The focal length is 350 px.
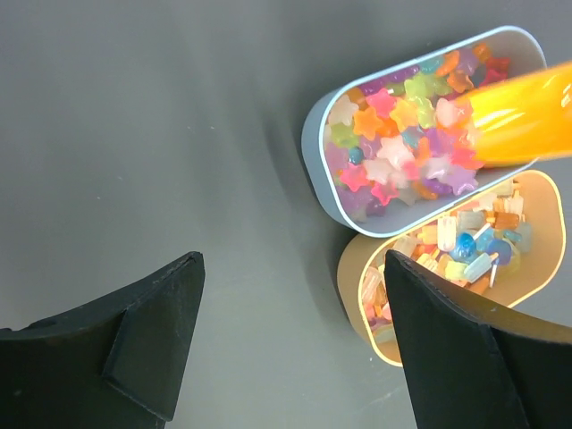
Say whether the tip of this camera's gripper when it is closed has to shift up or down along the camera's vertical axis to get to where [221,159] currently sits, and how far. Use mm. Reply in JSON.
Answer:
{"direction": "up", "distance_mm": 56}

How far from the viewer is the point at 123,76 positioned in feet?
0.670

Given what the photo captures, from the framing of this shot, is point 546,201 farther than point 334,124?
Yes

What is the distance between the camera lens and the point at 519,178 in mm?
286

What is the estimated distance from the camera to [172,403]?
4.44 inches

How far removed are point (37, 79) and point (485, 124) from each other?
11.36 inches

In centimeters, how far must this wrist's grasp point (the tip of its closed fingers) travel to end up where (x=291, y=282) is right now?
11.3

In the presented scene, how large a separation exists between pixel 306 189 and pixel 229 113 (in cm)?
7.4

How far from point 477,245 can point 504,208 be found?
40mm

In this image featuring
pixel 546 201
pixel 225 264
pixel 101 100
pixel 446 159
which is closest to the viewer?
pixel 101 100

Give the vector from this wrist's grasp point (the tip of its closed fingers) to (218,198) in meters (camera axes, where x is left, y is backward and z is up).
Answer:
(0.049, -0.083, 0.030)

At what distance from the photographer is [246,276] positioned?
0.246 meters

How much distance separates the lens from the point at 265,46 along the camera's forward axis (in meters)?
0.227

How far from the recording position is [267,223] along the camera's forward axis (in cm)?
24.6

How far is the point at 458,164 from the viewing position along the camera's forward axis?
0.260 m

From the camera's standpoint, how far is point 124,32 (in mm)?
201

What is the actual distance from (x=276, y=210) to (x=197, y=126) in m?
0.077

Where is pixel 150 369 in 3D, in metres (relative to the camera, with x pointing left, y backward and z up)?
(0.039, -0.096, -0.043)

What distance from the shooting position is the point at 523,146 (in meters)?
0.238

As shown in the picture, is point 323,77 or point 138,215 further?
point 323,77

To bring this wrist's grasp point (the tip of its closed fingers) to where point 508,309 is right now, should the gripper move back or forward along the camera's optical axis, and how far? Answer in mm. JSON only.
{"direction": "back", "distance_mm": 64}

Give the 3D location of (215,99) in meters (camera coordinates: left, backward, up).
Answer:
(0.048, -0.222, 0.074)

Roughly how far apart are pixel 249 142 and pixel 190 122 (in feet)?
0.129

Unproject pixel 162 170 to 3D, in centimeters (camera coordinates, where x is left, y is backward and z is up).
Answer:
(8.1, -21.9, 2.8)

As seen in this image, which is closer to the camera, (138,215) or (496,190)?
(138,215)

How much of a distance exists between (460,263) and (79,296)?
27.7cm

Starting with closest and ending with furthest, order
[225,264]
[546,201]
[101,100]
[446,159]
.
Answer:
[101,100]
[225,264]
[446,159]
[546,201]
